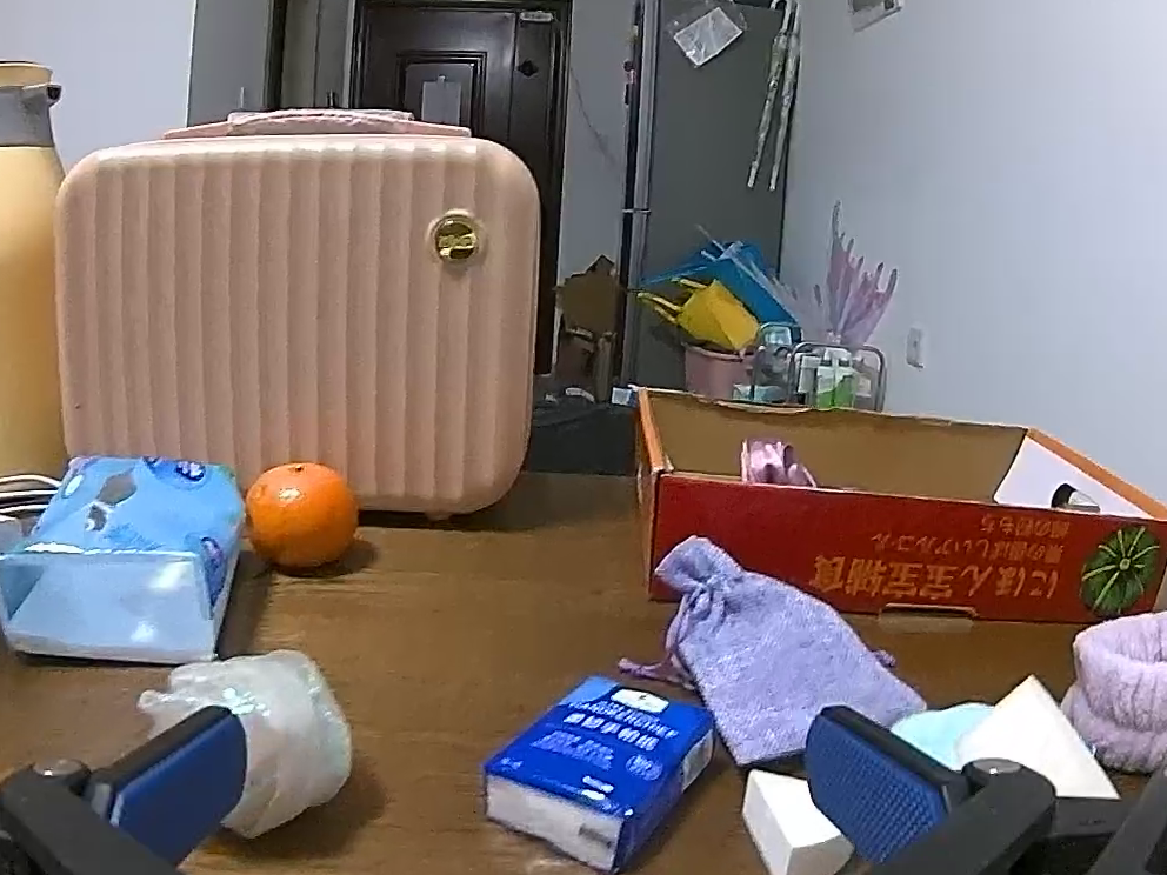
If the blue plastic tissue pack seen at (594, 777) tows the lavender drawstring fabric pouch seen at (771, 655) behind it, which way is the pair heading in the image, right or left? left
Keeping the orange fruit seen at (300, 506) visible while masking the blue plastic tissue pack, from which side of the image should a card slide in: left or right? right
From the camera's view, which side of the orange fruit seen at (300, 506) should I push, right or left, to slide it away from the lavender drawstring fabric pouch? right
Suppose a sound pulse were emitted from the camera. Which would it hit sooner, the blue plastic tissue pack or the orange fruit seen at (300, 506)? the blue plastic tissue pack
